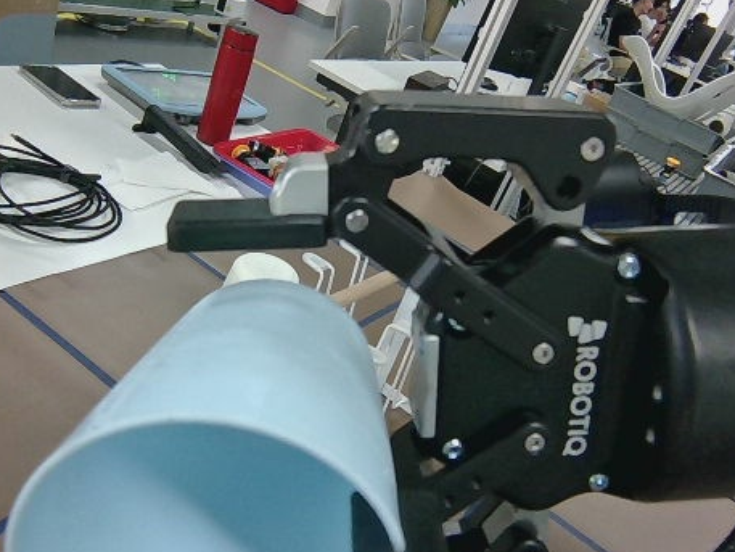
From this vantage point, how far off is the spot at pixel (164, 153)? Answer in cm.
About 129.2 centimeters from the camera.
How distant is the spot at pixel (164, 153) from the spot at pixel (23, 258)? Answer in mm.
About 442 millimeters, straight-line.
